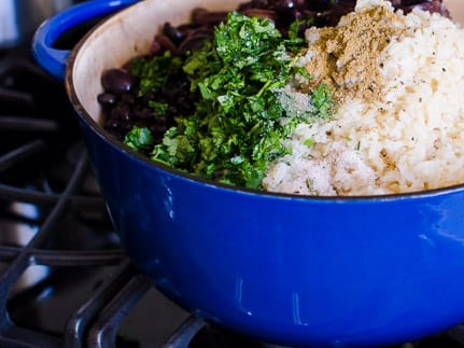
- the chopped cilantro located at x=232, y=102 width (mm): 95
